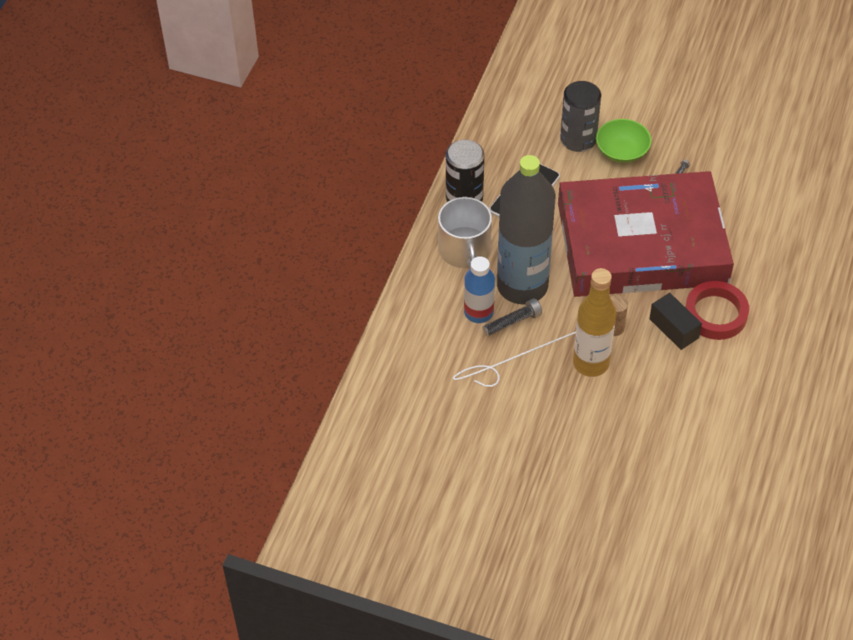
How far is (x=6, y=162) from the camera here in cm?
425.2

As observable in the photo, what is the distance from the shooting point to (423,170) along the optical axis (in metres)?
4.224

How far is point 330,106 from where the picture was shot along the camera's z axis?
4354mm

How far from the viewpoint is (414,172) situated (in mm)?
4221

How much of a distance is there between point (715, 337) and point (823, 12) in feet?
2.678

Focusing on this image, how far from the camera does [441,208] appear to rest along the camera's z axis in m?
2.884

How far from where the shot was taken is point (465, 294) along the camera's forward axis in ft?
9.202

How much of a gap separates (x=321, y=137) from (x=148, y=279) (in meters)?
0.596

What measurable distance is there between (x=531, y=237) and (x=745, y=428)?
45.8 cm

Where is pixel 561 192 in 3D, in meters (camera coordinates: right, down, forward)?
(0.233, -0.220, 2.931)

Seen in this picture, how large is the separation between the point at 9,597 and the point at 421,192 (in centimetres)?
139.1

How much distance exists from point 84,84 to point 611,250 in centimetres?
202.1

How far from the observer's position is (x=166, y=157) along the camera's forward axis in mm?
4256

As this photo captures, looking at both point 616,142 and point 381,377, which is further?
point 616,142

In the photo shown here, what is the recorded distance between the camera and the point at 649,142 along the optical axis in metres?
3.034

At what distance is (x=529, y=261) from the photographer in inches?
109.00

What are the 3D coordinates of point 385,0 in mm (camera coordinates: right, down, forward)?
(-111, -860, 4579)

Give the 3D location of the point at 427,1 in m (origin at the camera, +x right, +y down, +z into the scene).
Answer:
(0.003, -0.857, 4.575)

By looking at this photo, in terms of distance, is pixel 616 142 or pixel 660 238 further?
pixel 616 142

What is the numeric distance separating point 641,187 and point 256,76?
1.738m
